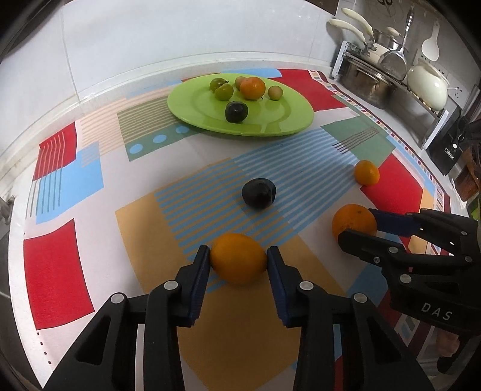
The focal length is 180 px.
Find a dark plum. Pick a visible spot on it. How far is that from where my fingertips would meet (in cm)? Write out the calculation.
Where the fingertips would meet: pixel (238, 252), depth ≈ 13.1 cm
Dark plum: pixel (258, 192), depth ≈ 14.0 cm
Forward = object depth − fingertip depth = 14.0 − 13.1 = 0.9 cm
Right of the fingertips ≈ 1.6 cm
Down from the fingertips ≈ -4.4 cm
Straight-line distance = √(forward² + right² + down²) = √(0.9² + 1.6² + (-4.4)²) = 4.8 cm
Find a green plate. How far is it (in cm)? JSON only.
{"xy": [288, 120], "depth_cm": 22.6}
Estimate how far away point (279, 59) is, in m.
0.35
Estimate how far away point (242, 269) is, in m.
0.10
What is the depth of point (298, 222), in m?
0.15
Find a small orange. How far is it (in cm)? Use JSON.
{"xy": [238, 257], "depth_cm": 10.1}
